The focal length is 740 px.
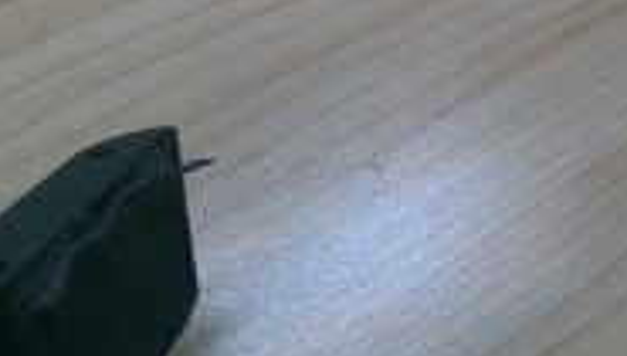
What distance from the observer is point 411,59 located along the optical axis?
0.475ft

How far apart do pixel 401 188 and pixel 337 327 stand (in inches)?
1.11

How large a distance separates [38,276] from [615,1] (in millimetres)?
136

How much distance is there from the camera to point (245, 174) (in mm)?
130

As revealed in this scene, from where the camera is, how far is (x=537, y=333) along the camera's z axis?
11.6 centimetres

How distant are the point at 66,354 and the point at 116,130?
0.213ft

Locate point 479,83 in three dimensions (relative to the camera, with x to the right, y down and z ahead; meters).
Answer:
(0.033, -0.019, 0.143)

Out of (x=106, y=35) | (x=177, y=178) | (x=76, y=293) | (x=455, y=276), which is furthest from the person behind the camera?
(x=106, y=35)

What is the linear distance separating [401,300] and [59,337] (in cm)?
5.9

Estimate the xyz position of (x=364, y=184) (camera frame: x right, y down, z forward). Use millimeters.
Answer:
(9, 1, 130)

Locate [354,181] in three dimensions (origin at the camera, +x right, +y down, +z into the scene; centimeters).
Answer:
(0.8, 0.1, 13.0)

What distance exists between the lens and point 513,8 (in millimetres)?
154

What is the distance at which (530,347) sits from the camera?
11.5 cm

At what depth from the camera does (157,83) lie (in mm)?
138

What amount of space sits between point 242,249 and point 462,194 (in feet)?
0.129

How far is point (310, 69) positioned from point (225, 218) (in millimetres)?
35

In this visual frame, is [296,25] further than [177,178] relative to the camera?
Yes

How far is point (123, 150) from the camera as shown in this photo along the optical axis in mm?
92

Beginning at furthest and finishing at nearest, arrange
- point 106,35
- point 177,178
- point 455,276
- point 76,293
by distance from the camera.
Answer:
point 106,35
point 455,276
point 177,178
point 76,293

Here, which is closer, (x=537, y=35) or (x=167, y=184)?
(x=167, y=184)

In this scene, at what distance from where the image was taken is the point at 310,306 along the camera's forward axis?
4.63 inches

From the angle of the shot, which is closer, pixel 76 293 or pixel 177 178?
pixel 76 293

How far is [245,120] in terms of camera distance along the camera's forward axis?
0.135m
